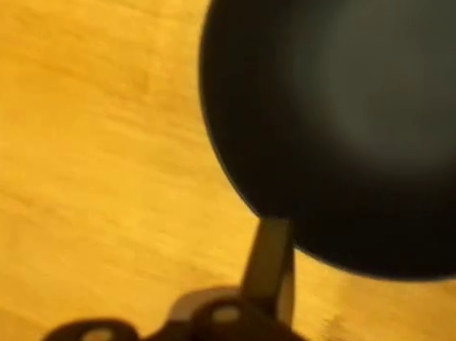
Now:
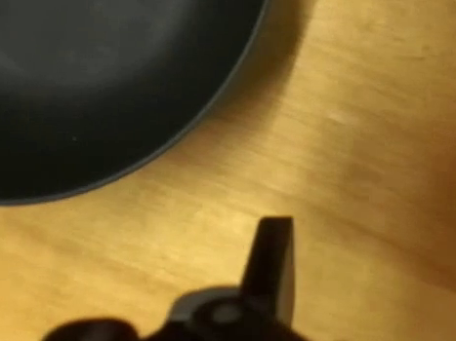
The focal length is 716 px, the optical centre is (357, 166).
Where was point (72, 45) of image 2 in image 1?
[416, 130]
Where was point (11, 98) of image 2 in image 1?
[373, 172]
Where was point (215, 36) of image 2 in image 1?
out of view
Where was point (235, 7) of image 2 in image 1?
out of view
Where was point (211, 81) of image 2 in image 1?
out of view
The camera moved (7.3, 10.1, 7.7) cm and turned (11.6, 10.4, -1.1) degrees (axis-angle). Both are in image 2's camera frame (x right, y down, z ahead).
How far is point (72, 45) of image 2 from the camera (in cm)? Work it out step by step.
Match in image 1: (416, 130)
Lens distortion: small
Without the rotation = (416, 130) rotated by (-11.6, -10.4, 1.1) degrees = (284, 276)
Shift in y = 276 - 45 = 231 px
Pixels from centre = 276 - 166 = 110 px
Depth = (focal length · move down - pixels from centre · move ahead) / shift = (716 · 10.1 - 110 · 7.7) / 231 = (7231.6 - 847) / 231 = 6384.6 / 231 = 27.6 cm
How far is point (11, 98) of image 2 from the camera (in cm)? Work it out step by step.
Match in image 1: (373, 172)
Lens distortion: small
Without the rotation = (373, 172) rotated by (-11.6, -10.4, 1.1) degrees = (239, 320)
Shift in x = 239 - 11 = 228 px
Pixels from centre = 239 - 357 = -118 px
Depth = (focal length · move right - pixels from centre · move ahead) / shift = (716 · 7.3 - (-118) · 7.7) / 228 = (5226.8 - (-908.6)) / 228 = 6135.4 / 228 = 26.9 cm
